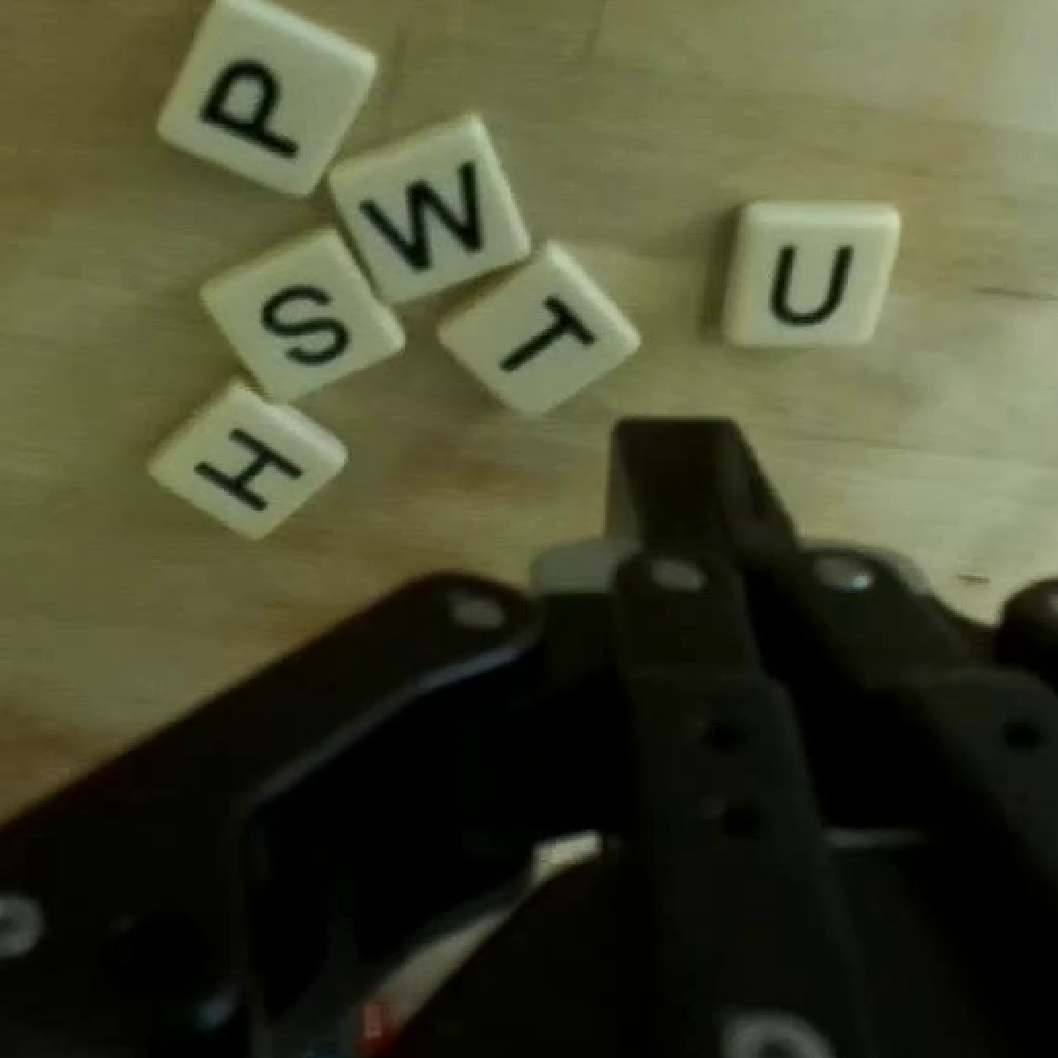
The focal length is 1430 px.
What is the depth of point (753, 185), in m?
0.169
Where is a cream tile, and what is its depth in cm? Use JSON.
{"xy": [300, 316], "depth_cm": 17.1}
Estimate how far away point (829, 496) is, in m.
0.198
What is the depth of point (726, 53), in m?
0.160
